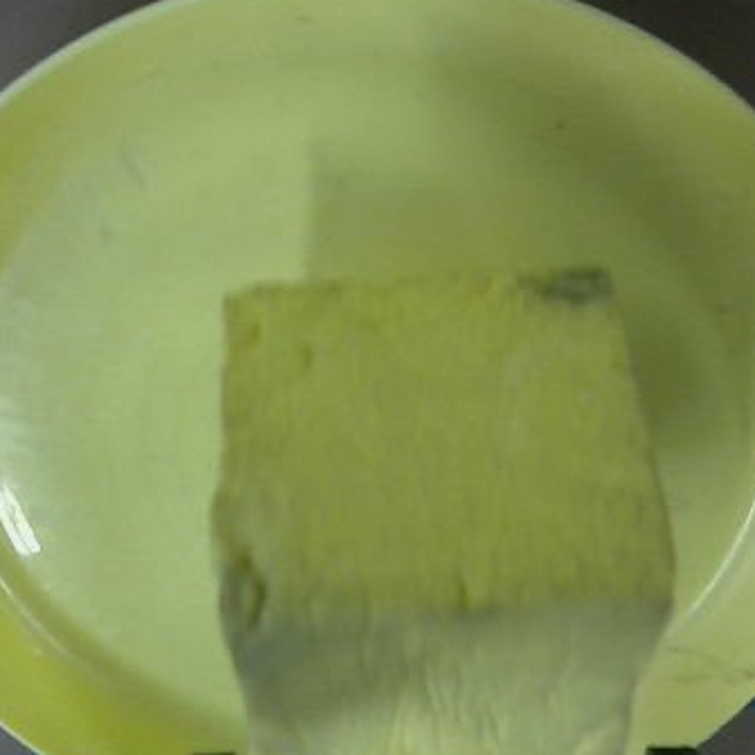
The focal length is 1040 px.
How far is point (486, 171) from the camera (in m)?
0.176
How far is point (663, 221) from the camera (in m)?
0.180
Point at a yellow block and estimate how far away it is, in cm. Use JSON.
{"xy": [434, 529], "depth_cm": 13.7}
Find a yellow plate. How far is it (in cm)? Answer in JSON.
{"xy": [66, 326], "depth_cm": 19.0}
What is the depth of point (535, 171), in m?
0.176
